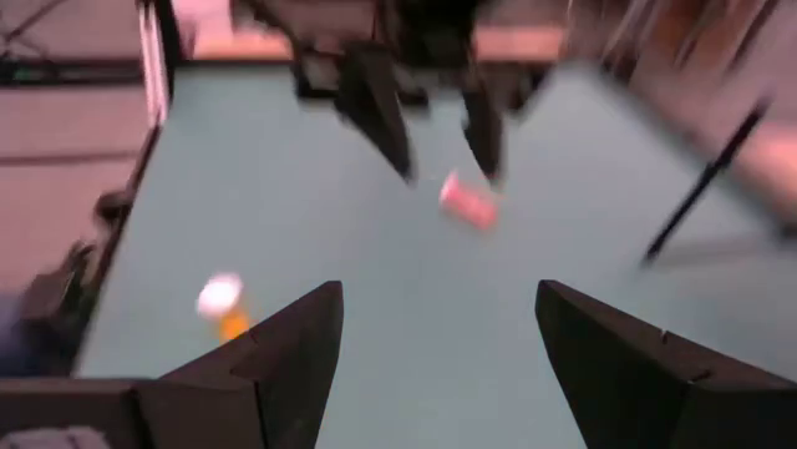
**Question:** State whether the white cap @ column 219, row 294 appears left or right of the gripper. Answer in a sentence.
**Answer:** From the hand's current position, the white cap @ column 219, row 294 is to the left.

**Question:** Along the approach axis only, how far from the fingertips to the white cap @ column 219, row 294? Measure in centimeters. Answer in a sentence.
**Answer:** Along where the gripper points, the separation between its tips and the white cap @ column 219, row 294 is 14.9 cm.

